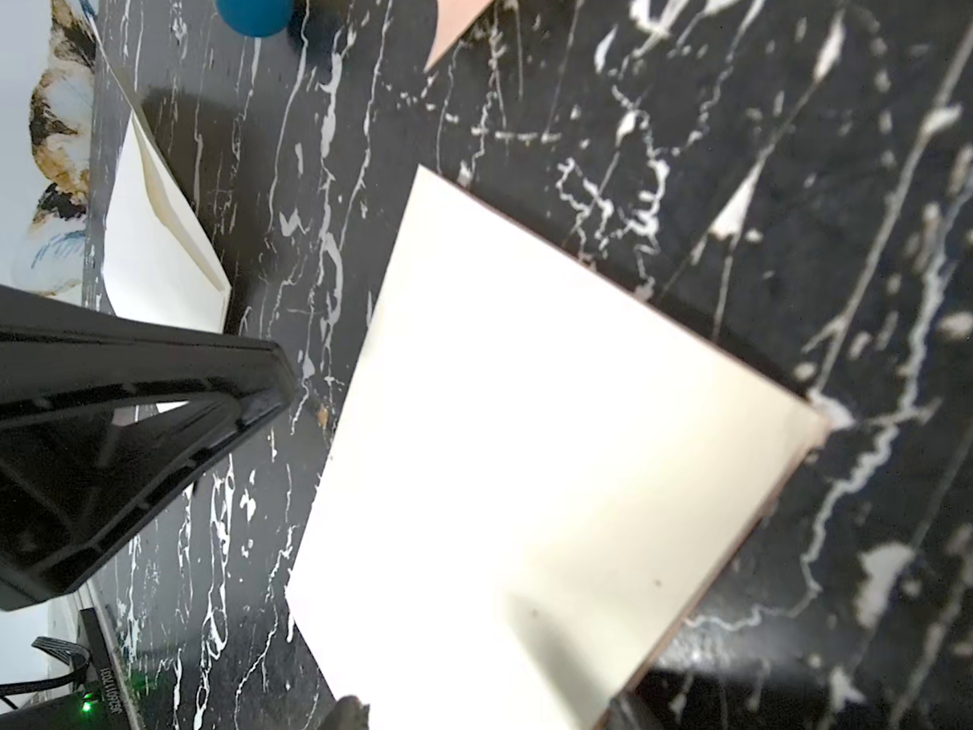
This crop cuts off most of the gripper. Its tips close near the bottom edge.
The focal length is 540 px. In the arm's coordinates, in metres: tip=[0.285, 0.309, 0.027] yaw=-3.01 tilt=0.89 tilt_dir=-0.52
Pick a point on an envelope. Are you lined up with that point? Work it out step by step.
Envelope: pixel (535, 469)
Spot straight below the gripper: (557, 686)
Gap right in the picture ≈ -0.005 m
Gap up in the picture ≈ 0.040 m
Picture right, in the arm's axes = (cos(yaw), sin(yaw)) = (cos(-3.01), sin(-3.01)) = (-0.991, -0.131)
Picture up, in the arm's axes = (-sin(yaw), cos(yaw)) = (0.131, -0.991)
Move = gap right × picture right + gap up × picture up = -0.005 × (-0.991, -0.131) + 0.040 × (0.131, -0.991) = (0.010, -0.039) m
Target = tip + move = (0.285, 0.309) + (0.010, -0.039) = (0.295, 0.270) m
Distance to move = √(0.010² + (-0.039)²) = 0.040 m
Lined up (within 0.02 m)? 0.040 ≥ 0.02, so no
